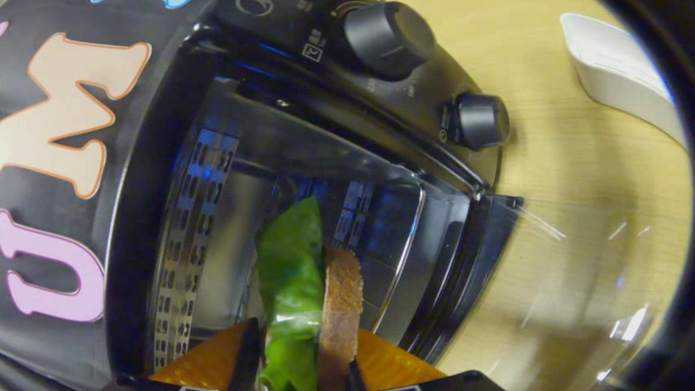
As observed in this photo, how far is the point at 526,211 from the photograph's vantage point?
0.493 feet

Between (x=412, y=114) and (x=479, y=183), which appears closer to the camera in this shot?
(x=412, y=114)

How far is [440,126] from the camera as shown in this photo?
113 mm

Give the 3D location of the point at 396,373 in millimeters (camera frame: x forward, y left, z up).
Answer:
(77, -21, -72)

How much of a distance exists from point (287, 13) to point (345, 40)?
0.83 inches

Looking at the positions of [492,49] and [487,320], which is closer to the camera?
[487,320]

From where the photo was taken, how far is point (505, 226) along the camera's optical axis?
153 millimetres

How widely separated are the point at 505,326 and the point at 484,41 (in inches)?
11.03

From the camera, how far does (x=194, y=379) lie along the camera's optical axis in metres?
0.060

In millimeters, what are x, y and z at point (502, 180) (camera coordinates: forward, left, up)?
(173, -113, 14)

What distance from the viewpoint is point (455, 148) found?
0.402 ft

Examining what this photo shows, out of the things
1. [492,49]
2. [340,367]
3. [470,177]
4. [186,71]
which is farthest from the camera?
[492,49]

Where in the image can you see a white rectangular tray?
[620, 75]

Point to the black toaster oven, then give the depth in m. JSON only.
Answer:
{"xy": [281, 13], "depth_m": 0.064}

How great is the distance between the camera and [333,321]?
0.089 meters

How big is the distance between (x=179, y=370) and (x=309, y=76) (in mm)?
123

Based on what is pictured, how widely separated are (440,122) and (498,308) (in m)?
0.133

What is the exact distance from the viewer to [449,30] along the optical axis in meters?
0.247

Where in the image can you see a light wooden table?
[595, 170]

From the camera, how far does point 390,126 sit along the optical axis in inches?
3.90
